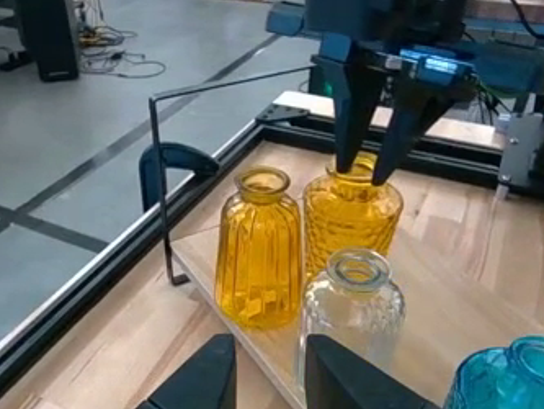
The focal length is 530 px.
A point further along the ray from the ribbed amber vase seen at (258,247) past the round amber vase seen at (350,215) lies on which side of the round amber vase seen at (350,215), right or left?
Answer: Right
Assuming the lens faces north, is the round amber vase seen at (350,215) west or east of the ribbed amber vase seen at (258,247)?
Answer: East
